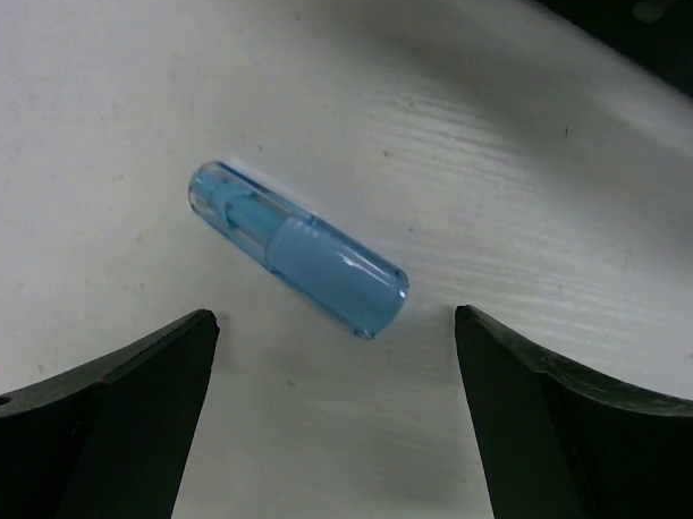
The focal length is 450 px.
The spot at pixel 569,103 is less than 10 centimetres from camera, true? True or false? false
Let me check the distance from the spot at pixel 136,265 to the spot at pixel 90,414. approximately 10.2 centimetres
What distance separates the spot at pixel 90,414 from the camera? approximately 7.8 centimetres
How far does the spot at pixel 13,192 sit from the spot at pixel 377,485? approximately 18.0 centimetres
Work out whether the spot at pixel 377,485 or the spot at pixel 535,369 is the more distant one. the spot at pixel 377,485
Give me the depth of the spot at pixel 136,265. approximately 17.1 centimetres
